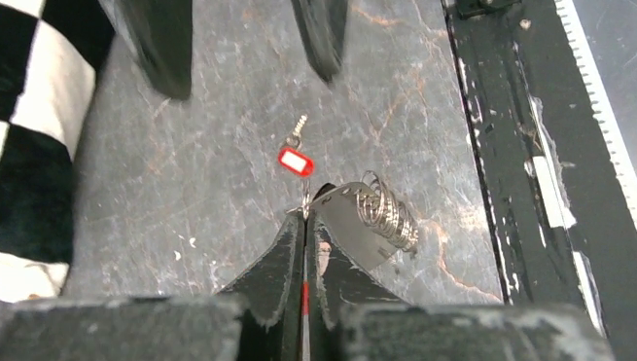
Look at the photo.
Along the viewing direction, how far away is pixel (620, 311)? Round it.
It's about 14 inches away.
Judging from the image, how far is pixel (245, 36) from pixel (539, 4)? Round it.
Roughly 15 inches in a straight line.
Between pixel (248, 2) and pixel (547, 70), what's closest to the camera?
Closer: pixel (547, 70)
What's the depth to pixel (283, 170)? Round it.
About 20 inches from the camera.
